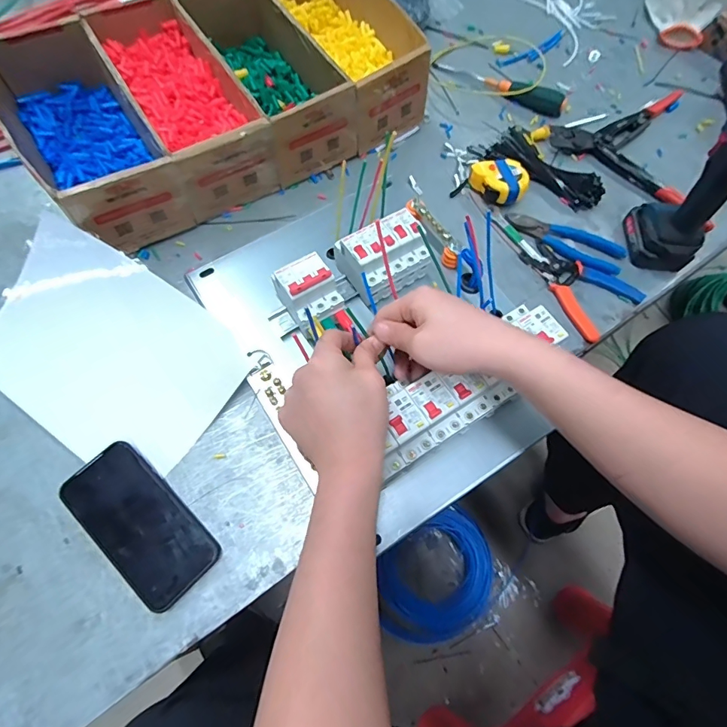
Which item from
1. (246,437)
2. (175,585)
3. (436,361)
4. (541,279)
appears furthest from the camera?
(541,279)

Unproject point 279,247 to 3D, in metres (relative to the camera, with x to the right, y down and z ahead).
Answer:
(-0.113, -0.156, 0.599)

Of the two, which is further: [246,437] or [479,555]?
[479,555]

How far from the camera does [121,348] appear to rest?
0.531 meters

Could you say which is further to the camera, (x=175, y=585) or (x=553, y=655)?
(x=553, y=655)

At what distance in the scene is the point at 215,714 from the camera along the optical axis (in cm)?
32.7

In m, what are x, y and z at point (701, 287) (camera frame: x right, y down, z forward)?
(0.821, -0.184, 1.082)

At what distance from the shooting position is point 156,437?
0.499 m

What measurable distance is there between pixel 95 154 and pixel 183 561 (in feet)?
1.825

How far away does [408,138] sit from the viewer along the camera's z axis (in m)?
0.707

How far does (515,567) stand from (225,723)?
683 mm

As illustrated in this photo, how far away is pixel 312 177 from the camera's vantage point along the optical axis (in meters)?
0.662

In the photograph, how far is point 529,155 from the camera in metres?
0.666

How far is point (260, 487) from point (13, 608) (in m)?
0.251

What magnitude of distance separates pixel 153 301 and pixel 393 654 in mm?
711

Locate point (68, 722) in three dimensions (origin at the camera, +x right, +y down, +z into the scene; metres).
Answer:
(-0.257, 0.313, 0.388)

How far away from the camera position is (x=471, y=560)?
84.7 cm

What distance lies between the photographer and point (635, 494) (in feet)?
1.207

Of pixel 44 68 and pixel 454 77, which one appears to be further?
pixel 454 77

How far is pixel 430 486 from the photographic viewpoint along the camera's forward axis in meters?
0.480

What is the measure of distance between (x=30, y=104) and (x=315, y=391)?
64.6cm

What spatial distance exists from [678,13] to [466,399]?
996 millimetres

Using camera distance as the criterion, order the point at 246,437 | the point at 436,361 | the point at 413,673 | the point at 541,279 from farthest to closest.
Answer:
the point at 413,673, the point at 541,279, the point at 246,437, the point at 436,361
